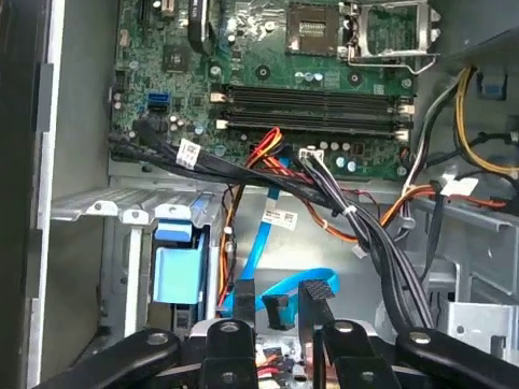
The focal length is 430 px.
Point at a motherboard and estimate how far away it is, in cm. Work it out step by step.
Position in the image: (274, 8)
Endpoints: (120, 10), (427, 34)
Apparent size = sqrt((427 - 120)^2 + (34 - 10)^2) = 308 px
Actual size ≈ 24.6 cm
Depth = focal length * actual size / apparent size = 430 * 24.6 / 308 = 34.3 cm
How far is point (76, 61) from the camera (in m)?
0.267
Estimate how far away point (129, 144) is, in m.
0.306
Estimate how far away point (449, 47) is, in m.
0.311
